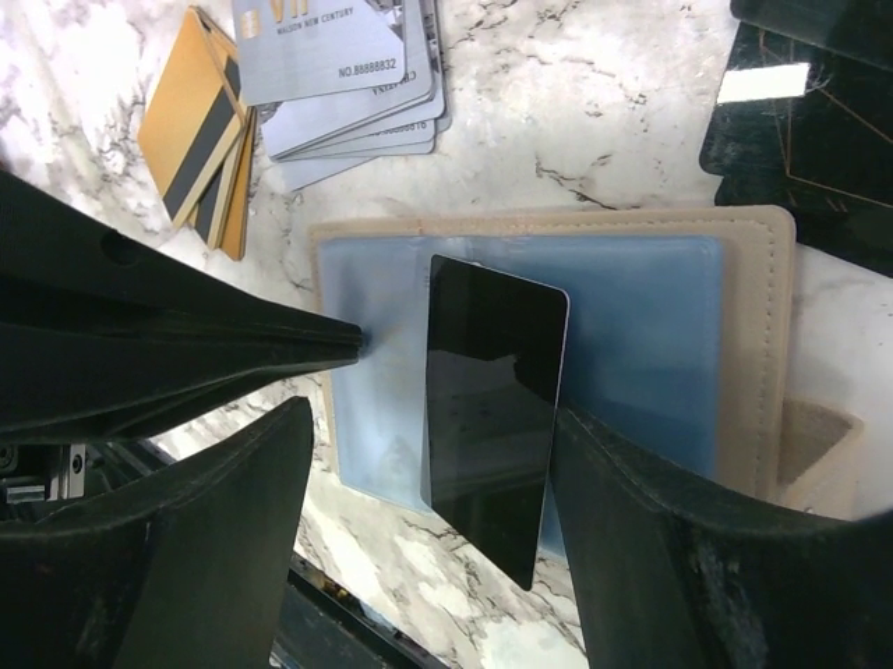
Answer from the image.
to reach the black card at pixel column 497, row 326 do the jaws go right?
yes
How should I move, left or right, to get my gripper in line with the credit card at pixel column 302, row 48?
left
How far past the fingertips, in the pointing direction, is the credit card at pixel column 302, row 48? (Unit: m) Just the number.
0.106
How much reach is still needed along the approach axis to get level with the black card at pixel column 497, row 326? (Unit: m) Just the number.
0.013
